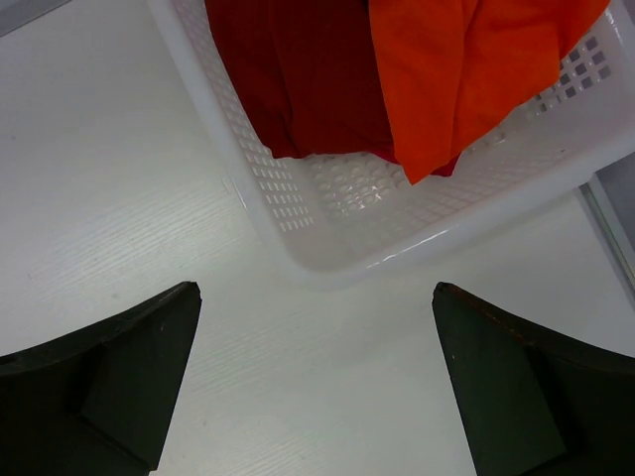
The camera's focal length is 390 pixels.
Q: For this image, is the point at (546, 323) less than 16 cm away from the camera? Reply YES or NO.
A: NO
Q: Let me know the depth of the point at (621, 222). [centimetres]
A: It's about 34.7 cm away.
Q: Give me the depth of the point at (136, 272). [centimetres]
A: About 35.7 cm.
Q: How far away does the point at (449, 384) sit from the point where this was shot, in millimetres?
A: Somewhere near 344 mm.
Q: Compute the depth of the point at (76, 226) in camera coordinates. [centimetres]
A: Estimated at 35.9 cm.
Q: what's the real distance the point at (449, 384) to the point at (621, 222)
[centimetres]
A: Roughly 21.2 cm.
